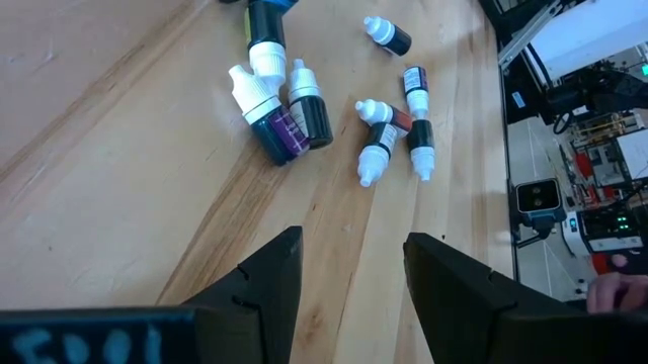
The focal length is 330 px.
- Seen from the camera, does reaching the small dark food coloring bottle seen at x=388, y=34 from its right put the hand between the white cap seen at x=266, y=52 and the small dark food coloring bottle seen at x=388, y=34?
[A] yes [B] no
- [B] no
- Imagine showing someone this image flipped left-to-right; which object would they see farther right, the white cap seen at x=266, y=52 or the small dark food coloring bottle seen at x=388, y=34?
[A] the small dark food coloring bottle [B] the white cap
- [B] the white cap
